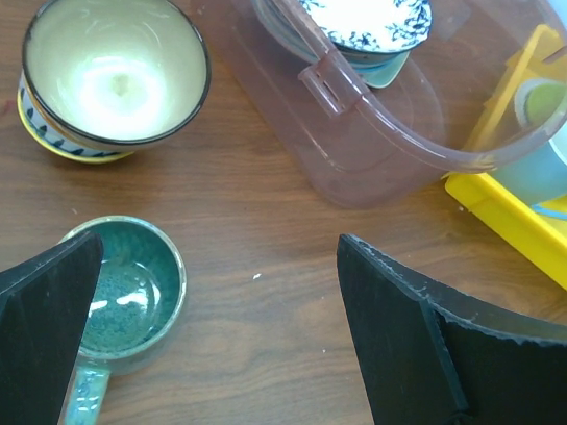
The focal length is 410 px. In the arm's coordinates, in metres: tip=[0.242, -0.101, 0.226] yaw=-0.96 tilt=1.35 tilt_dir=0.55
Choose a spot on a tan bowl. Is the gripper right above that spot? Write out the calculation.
Tan bowl: at (116, 76)
Going straight down, the gripper lands at: (174, 312)
Gap right in the image ≈ -0.062 m
Gap up in the image ≈ 0.187 m
Image right, in the arm's axes = (cos(yaw), sin(yaw)) = (cos(-0.96), sin(-0.96)) = (0.574, -0.819)
Image up, in the arm's axes = (-sin(yaw), cos(yaw)) = (0.819, 0.574)
Move = gap right × image right + gap up × image up = -0.062 × (0.574, -0.819) + 0.187 × (0.819, 0.574) = (0.118, 0.158) m
New position = tip + move = (0.242, -0.101) + (0.118, 0.158) = (0.360, 0.057) m
Distance to move = √(0.118² + 0.158²) = 0.197 m
Lined up (within 0.02 m)? 0.197 ≥ 0.02, so no
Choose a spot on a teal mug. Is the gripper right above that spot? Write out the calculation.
Teal mug: at (137, 304)
Going straight down, the gripper lands at: (174, 312)
Gap right in the image ≈ -0.023 m
Gap up in the image ≈ 0.018 m
Image right, in the arm's axes = (cos(yaw), sin(yaw)) = (cos(-0.96), sin(-0.96)) = (0.574, -0.819)
Image up, in the arm's axes = (-sin(yaw), cos(yaw)) = (0.819, 0.574)
Move = gap right × image right + gap up × image up = -0.023 × (0.574, -0.819) + 0.018 × (0.819, 0.574) = (0.002, 0.029) m
New position = tip + move = (0.242, -0.101) + (0.002, 0.029) = (0.244, -0.072) m
Distance to move = √(0.002² + 0.029²) = 0.029 m
Lined up (within 0.02 m)? 0.029 ≥ 0.02, so no
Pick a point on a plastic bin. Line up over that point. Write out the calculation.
Plastic bin: at (369, 146)
Going straight down, the gripper lands at: (174, 312)
Gap right in the image ≈ 0.139 m
Gap up in the image ≈ 0.126 m
Image right, in the arm's axes = (cos(yaw), sin(yaw)) = (cos(-0.96), sin(-0.96)) = (0.574, -0.819)
Image up, in the arm's axes = (-sin(yaw), cos(yaw)) = (0.819, 0.574)
Move = gap right × image right + gap up × image up = 0.139 × (0.574, -0.819) + 0.126 × (0.819, 0.574) = (0.183, -0.042) m
New position = tip + move = (0.242, -0.101) + (0.183, -0.042) = (0.425, -0.143) m
Distance to move = √(0.183² + (-0.042)²) = 0.188 m
Lined up already (within 0.02 m)? 0.188 ≥ 0.02, so no
